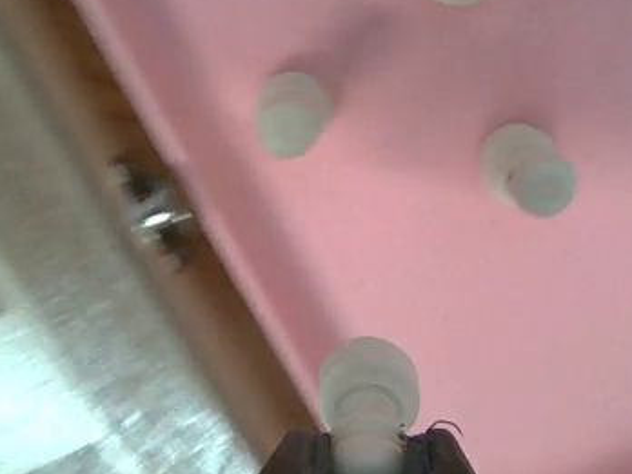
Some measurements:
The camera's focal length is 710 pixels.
the camera and point <157, 322> less than 2in apart? (yes/no)
No.
Depth reading at point <68, 355>, in inches?
In camera coordinates, point <68, 355> has a depth of 6in.
Measure the straight-line distance from point <602, 295> to point <55, 402>. Report lengths in inches.
The segment joining point <602, 295> and point <55, 402> has a length of 5in.
Say the depth of point <69, 451>. Report lengths in inches.
The estimated depth of point <69, 451> from the camera is 6in.
Checking: how far is point <602, 295> from my camera right now, in inches?
Looking through the camera, point <602, 295> is about 6in away.
